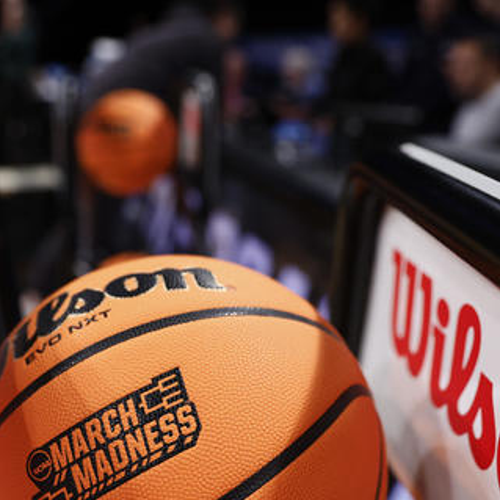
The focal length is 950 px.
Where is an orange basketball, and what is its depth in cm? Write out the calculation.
Location: (126, 141)
Opposite edges: (101, 187), (152, 96)
Size in pixels = sqrt((152 - 101)^2 + (187 - 96)^2) = 104 px
Real size ≈ 24.0 cm
Distance = focal length * real size / size in pixels = 950 * 24.0 / 104 = 219.2 cm
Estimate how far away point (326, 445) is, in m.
0.875
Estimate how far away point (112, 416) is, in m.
0.857
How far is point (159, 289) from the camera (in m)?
0.927
